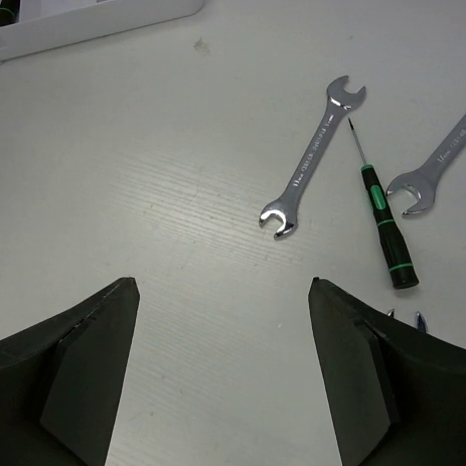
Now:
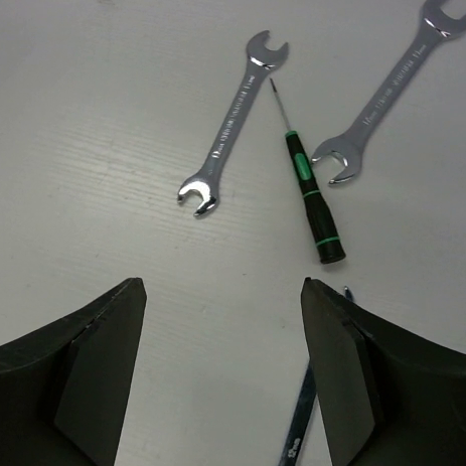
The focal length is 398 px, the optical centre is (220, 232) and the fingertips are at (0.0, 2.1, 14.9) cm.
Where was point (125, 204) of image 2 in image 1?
[210, 223]
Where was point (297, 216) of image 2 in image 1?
[371, 243]
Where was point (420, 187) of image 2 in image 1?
out of view
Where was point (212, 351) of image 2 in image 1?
[285, 363]
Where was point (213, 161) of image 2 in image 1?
[293, 189]
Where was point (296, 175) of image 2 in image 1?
[371, 205]
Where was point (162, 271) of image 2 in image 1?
[241, 285]
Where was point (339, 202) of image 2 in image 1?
[413, 232]
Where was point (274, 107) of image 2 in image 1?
[351, 143]
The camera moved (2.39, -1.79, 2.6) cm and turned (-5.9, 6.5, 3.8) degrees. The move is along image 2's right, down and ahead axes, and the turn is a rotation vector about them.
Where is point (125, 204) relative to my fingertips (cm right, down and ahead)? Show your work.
In image 1: (210, 223)
Lens distortion: small
Without the rotation = (210, 223) rotated by (5.9, -6.5, -3.8) degrees = (162, 184)
Parallax in x = 162 - 125 = 37 px
Pixels from centre = 162 - 220 = -58 px
Depth = (focal length * move right - pixels from centre * move ahead) / parallax = (398 * 2.39 - (-58) * 2.6) / 37 = (951.22 - (-150.8)) / 37 = 1102.02 / 37 = 29.8 cm
Right of the camera = (x - centre x) * depth / focal length = (125 - 220) * 29.8 / 398 = -7.1 cm
Down from the camera = (y - centre y) * depth / focal length = (204 - 232) * 29.8 / 398 = -2.1 cm
From the fingertips = (right, down, depth) - fingertips = (-7.1, -2.1, 29.8) - (0.0, 2.1, 14.9) = (-7.1, -4.2, 14.9) cm
Would the fingertips close on that exact spot? no
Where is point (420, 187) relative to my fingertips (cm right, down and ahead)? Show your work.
In image 1: out of view, so can't triangulate
Depth by eye: about 27.3 cm
Right of the camera = (x - centre x) * depth / focal length = (420 - 220) * 27.3 / 398 = 13.7 cm
Down from the camera = (y - centre y) * depth / focal length = (187 - 232) * 27.3 / 398 = -3.1 cm
From the fingertips = (right, down, depth) - fingertips = (13.7, -3.1, 27.3) - (0.0, 2.1, 14.9) = (13.7, -5.2, 12.4) cm
Would the fingertips close on that exact spot? no
